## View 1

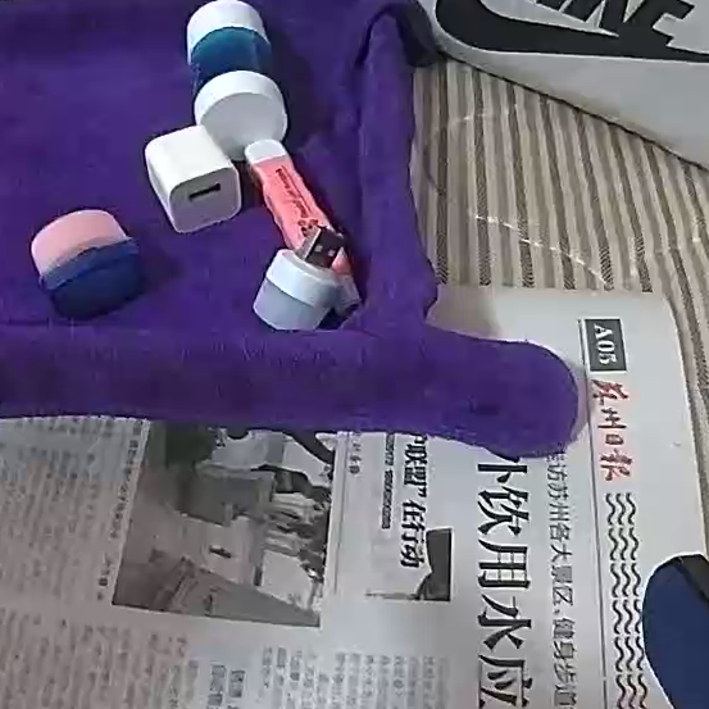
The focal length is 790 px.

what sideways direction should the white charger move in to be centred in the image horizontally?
right
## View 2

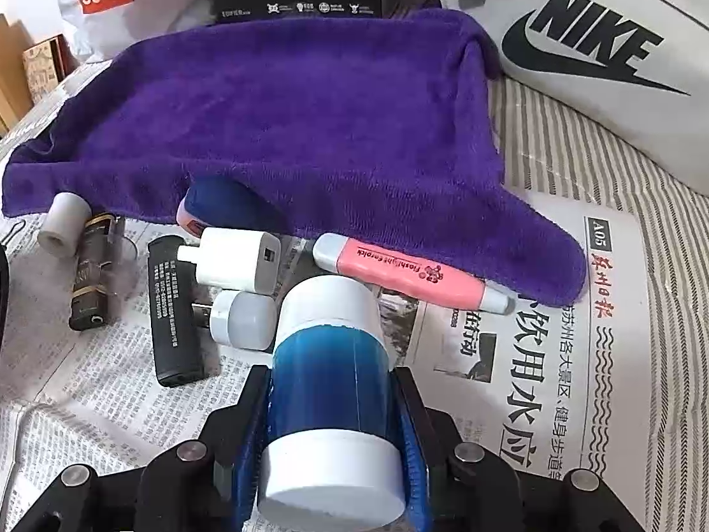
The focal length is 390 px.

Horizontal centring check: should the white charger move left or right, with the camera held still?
right
